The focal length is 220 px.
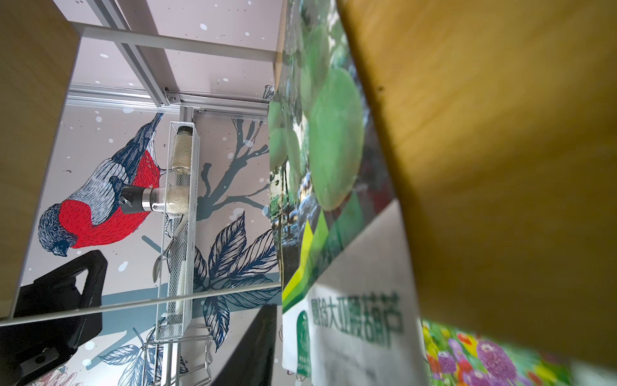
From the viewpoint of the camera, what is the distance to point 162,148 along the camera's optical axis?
1.978 ft

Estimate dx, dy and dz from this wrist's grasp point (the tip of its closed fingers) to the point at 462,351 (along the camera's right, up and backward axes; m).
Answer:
(0.136, -0.083, -0.097)

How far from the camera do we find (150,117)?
60.6 centimetres

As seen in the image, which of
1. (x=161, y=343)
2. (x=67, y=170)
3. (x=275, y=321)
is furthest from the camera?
(x=67, y=170)

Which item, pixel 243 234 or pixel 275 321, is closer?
pixel 275 321

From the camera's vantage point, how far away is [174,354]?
1.646ft

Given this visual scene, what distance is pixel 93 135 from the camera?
562mm

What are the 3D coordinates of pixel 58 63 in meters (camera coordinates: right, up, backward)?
(-0.185, 0.088, -0.159)

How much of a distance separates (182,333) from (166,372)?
112mm

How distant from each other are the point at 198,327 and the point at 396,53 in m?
0.688

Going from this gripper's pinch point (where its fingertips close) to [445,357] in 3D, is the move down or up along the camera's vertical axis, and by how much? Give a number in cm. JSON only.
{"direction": "down", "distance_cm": 10.0}

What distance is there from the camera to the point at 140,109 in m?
0.598

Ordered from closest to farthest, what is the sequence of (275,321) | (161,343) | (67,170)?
(275,321)
(161,343)
(67,170)

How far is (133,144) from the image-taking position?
0.585m

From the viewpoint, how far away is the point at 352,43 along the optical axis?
60 mm

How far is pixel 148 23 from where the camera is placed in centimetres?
42.8

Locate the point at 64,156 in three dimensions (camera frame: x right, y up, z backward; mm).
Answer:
(-613, 79, -538)

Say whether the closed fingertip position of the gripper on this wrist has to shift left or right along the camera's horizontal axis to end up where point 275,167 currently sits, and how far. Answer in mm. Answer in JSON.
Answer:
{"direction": "left", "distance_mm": 25}

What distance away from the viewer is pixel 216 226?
60.9 cm

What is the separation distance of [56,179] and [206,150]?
345 millimetres

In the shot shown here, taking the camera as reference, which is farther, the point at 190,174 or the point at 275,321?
the point at 190,174

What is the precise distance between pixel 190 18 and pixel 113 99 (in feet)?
1.043

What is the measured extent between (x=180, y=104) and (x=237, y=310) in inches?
21.67

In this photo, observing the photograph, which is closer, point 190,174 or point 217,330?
point 190,174

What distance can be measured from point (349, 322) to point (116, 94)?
2.508ft

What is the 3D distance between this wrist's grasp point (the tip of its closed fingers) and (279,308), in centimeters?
58.2

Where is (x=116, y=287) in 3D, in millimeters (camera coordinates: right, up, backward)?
(-473, -220, -527)
